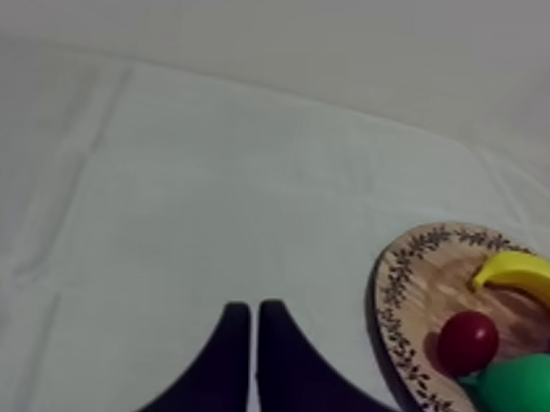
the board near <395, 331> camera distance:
38cm
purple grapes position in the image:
no purple grapes visible
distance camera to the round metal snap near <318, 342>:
no round metal snap in view
